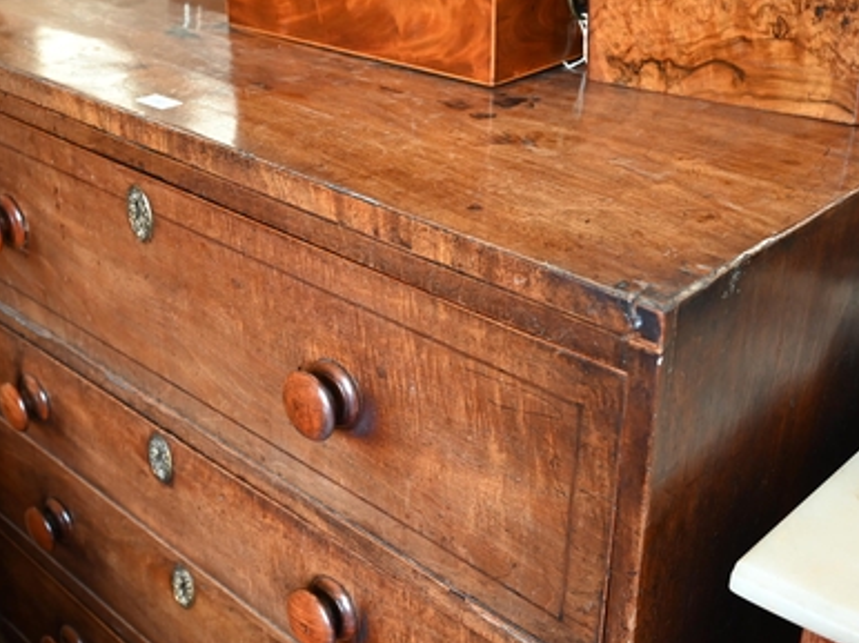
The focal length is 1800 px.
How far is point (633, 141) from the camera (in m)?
1.38
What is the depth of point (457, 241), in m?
1.23
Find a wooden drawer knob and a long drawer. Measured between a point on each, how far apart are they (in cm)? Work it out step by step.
Wooden drawer knob: at (321, 399), depth ≈ 134.9 cm
Long drawer: at (270, 350), depth ≈ 143.6 cm
Offset in the image plane ≈ 5.6 cm
Depth offset = 143.6 − 134.9 = 8.7 cm
Distance = √(offset in the image plane² + depth offset²) = √(5.6² + 8.7²) = 10.3 cm
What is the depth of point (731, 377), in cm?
122.2
